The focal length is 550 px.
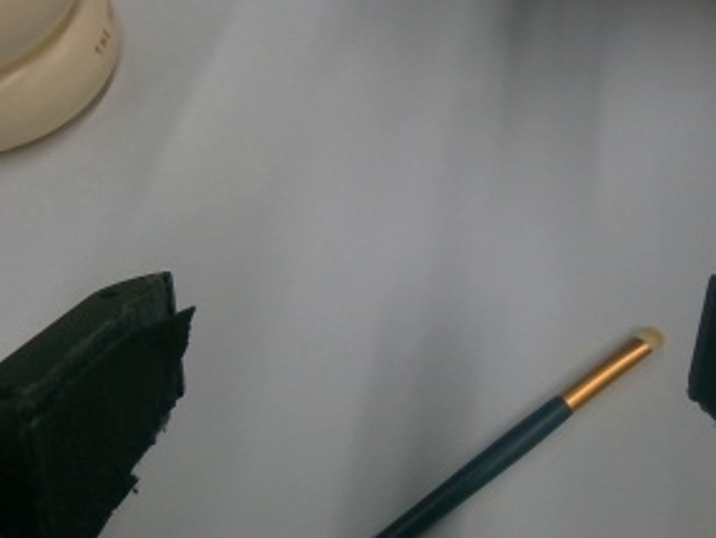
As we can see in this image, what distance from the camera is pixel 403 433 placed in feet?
0.559

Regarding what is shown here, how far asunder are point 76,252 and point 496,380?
0.153 metres

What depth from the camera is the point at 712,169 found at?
21.2 centimetres

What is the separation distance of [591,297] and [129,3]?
0.240 metres

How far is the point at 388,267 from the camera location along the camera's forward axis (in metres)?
0.195

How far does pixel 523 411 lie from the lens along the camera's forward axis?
0.173 m

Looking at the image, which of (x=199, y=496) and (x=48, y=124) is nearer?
(x=199, y=496)

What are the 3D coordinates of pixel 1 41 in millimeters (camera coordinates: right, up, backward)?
(-115, 73, -179)

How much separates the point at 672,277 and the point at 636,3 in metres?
0.146

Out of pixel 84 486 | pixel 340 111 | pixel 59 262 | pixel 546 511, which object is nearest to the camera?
pixel 84 486

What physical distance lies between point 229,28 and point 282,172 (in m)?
0.084

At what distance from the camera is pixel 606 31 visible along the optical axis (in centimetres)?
24.5

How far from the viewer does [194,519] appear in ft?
0.529

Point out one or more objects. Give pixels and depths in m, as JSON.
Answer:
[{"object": "pen", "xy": [508, 443], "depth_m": 0.163}]

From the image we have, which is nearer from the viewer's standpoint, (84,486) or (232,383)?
(84,486)

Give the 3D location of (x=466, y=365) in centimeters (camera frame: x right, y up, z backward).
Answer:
(3.6, -3.2, -17.9)

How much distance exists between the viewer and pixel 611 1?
0.253 m

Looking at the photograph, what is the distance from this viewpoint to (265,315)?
0.188 m
